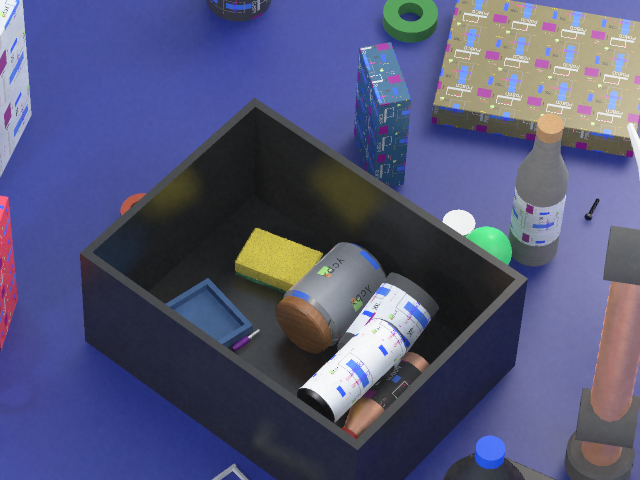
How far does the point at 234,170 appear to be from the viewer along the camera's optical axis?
11.112 ft

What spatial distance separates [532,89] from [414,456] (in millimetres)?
558

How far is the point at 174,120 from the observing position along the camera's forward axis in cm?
354.1

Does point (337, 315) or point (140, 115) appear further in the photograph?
point (140, 115)

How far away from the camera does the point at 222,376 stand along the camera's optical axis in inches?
124.32

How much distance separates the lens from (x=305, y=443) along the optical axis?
10.255 feet

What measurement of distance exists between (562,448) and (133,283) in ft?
1.723

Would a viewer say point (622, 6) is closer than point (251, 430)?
No

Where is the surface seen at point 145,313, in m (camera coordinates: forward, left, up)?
(3.187, 0.194, -0.082)

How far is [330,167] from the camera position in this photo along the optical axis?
331.1 centimetres

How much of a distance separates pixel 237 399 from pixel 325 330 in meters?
0.163

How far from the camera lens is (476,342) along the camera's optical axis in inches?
125.04

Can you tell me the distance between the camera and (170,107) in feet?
11.658

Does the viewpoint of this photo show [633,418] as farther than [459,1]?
No

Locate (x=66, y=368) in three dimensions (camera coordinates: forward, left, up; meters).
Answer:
(3.312, 0.292, -0.148)

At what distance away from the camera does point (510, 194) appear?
3486mm

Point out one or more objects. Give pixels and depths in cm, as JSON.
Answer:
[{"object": "sponge", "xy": [274, 260], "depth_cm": 337.7}, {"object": "bottle", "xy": [539, 197], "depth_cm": 331.6}]
